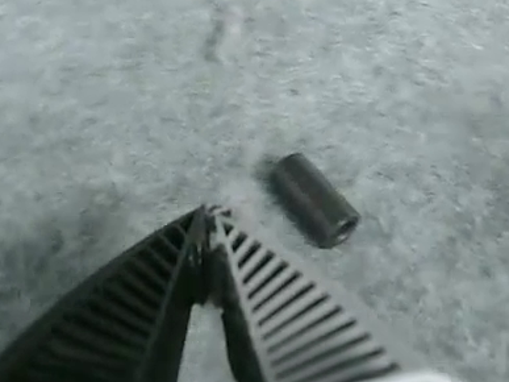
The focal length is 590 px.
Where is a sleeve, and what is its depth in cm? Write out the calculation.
Location: (315, 199)
Opposite edges: (278, 164), (345, 238)
Span in pixels = sqrt((345 - 278)^2 + (238 - 164)^2) = 100 px
True span: about 3.6 cm
Depth = focal length * true span / span in pixels = 590 * 3.6 / 100 = 21.2 cm
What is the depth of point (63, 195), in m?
0.226
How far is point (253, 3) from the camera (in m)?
0.305
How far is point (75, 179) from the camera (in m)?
0.231
